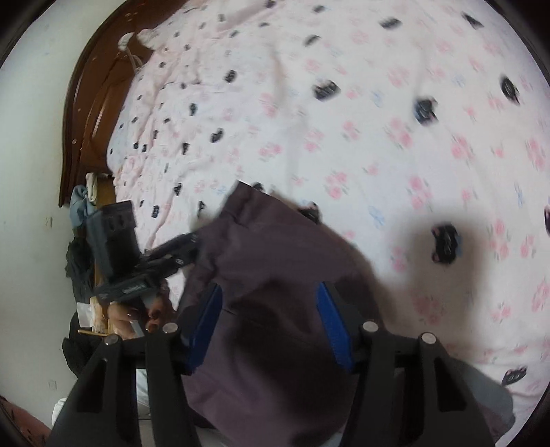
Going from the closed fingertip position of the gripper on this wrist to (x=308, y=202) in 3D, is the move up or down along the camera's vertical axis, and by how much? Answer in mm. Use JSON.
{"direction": "up", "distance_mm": 70}

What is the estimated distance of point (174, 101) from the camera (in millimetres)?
499

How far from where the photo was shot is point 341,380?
122mm

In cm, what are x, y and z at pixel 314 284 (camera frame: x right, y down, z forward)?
(3.9, 4.4, 17.5)

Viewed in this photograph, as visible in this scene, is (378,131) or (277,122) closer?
(378,131)

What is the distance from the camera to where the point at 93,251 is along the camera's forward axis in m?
0.179

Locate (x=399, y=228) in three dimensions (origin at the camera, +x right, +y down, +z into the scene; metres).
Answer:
(0.114, -0.004, 0.160)

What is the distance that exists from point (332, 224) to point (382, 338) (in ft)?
0.500

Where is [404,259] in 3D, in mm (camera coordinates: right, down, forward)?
(116, 23, 155)

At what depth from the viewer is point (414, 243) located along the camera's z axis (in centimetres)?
14.9

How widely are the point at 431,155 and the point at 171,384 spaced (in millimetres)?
223

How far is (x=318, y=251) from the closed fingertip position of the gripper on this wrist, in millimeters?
72

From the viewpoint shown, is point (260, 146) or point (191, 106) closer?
point (260, 146)

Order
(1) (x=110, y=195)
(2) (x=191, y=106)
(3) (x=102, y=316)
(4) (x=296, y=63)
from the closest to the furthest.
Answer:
(4) (x=296, y=63), (2) (x=191, y=106), (3) (x=102, y=316), (1) (x=110, y=195)

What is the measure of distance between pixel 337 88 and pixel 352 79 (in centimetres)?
2.4

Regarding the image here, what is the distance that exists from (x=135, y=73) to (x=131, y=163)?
0.621 metres

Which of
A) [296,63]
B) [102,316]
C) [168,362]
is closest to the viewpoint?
[168,362]

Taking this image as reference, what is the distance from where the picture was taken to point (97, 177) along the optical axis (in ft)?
3.233

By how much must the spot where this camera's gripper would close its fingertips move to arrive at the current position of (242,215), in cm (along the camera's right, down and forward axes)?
(-2.8, -5.4, 8.7)

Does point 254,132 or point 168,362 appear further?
point 254,132

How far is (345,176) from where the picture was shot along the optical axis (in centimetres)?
19.8

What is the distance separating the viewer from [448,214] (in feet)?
0.422

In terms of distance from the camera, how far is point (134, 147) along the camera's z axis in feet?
2.091

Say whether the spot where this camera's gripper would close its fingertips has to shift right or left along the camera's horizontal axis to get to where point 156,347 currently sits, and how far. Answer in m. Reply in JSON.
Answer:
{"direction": "left", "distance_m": 0.040}

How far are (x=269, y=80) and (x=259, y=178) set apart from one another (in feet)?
0.563

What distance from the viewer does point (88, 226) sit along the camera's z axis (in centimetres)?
17.2

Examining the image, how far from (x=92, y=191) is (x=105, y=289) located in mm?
1096
